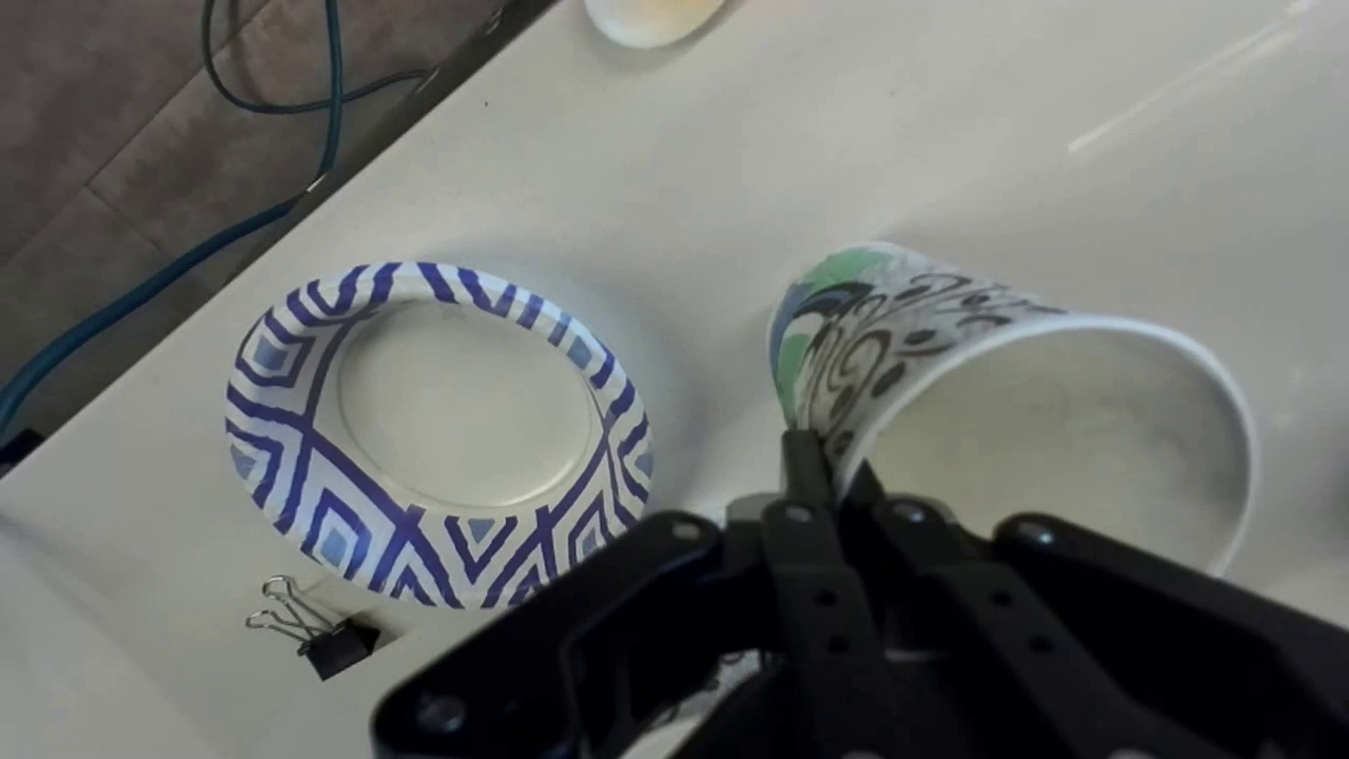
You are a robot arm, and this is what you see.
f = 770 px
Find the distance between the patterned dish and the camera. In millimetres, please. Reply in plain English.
Around 320 millimeters.
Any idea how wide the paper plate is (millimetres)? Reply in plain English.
I'd estimate 147 millimeters.
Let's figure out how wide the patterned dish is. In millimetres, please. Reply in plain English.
I'd put it at 147 millimeters.
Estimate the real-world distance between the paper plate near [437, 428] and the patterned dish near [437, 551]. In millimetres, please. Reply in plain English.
Just about 52 millimeters.
